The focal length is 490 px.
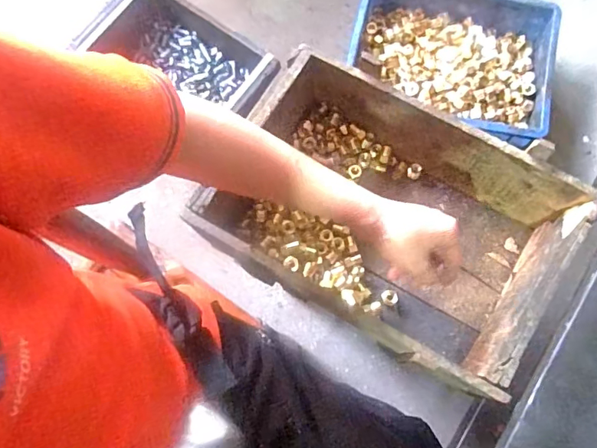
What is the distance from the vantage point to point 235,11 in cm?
119.8

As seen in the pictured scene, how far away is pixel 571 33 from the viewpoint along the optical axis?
1.10 m

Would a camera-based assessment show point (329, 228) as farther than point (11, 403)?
Yes

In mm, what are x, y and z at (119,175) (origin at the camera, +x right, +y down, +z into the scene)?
(-107, -29, 302)

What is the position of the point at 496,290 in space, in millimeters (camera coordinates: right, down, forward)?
(245, 82, 591)

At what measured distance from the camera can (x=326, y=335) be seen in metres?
0.98

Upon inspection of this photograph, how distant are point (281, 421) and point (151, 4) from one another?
903 millimetres

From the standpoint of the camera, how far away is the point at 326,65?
53.9 centimetres

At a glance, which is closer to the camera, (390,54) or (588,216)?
(588,216)

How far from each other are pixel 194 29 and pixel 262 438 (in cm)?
85.4

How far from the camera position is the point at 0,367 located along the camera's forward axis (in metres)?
0.20

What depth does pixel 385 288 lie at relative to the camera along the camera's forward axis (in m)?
0.60

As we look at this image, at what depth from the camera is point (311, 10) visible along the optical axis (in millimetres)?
1181

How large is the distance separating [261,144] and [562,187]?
317 mm

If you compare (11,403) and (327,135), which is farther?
(327,135)

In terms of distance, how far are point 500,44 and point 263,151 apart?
867 millimetres

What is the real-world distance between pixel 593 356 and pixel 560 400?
45mm

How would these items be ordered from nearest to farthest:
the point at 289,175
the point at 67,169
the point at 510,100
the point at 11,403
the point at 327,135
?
the point at 11,403, the point at 67,169, the point at 289,175, the point at 327,135, the point at 510,100

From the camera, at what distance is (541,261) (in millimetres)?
479

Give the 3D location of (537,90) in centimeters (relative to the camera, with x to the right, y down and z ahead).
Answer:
(49.0, -27.3, 97.0)

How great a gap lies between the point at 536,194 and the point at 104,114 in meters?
0.45

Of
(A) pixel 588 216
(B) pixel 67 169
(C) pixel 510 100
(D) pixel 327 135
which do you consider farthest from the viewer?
(C) pixel 510 100

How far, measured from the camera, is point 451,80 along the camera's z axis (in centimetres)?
99.1
